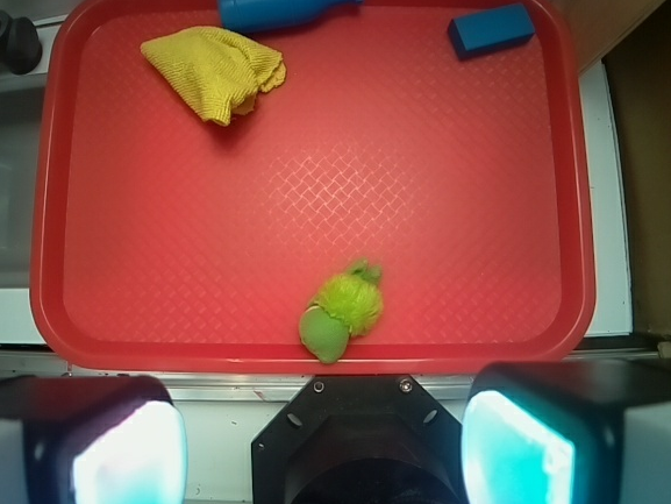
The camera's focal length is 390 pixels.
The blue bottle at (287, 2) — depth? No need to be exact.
about 0.28 metres

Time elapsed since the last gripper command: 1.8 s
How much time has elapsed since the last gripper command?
1.8 s

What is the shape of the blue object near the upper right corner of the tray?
A rectangular block

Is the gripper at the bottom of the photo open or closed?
Open

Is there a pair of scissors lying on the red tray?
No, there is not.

